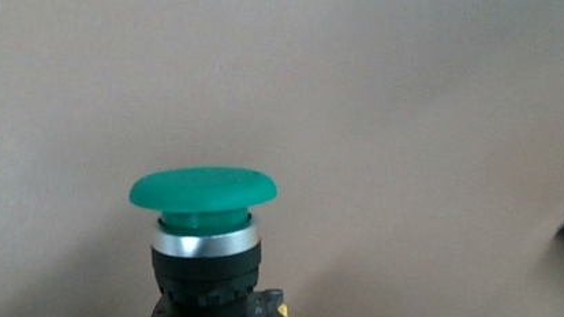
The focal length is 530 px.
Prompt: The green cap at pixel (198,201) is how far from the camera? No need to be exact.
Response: 129 millimetres

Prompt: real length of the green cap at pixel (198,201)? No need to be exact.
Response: 36 millimetres

